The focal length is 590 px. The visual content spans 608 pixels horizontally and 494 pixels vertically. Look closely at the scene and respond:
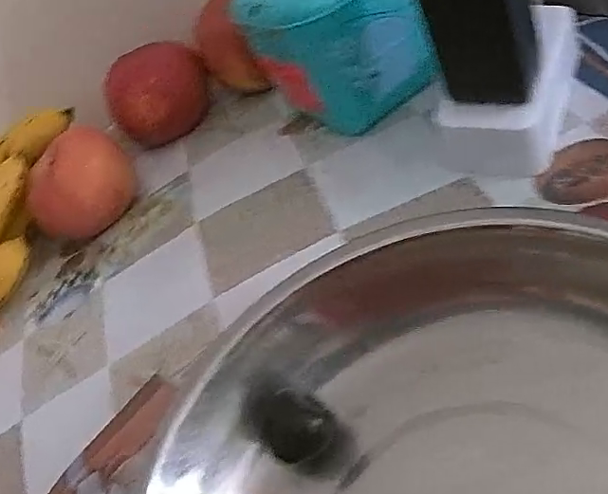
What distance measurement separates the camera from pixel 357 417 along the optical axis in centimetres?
20.8

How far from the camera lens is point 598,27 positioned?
311 mm

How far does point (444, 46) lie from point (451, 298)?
0.350ft

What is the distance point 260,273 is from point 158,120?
166 millimetres

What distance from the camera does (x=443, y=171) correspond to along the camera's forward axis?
0.28 m

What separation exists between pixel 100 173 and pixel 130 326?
107 mm

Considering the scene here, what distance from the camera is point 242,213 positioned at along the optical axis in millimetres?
313

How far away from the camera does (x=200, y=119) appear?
0.41m

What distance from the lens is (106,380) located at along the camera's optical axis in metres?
0.28

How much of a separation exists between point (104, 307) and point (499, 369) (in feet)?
0.72

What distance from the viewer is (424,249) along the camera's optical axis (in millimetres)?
209

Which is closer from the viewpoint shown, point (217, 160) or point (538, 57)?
point (538, 57)

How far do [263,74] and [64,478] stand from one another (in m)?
0.27

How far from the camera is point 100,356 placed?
0.956 feet

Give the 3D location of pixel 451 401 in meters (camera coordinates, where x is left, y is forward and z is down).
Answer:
(-0.052, 0.196, 0.054)

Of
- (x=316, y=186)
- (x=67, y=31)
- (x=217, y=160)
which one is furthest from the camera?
(x=67, y=31)

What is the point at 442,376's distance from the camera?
204 mm

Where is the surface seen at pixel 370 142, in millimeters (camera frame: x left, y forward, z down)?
(-34, 311, -57)

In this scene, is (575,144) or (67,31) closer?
(575,144)

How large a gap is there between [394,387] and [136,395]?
5.02 inches

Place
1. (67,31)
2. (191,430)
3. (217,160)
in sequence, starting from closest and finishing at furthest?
(191,430)
(217,160)
(67,31)

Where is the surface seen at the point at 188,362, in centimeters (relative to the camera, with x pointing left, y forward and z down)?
(5.4, 26.1, 5.1)

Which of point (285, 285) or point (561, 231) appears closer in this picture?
point (561, 231)
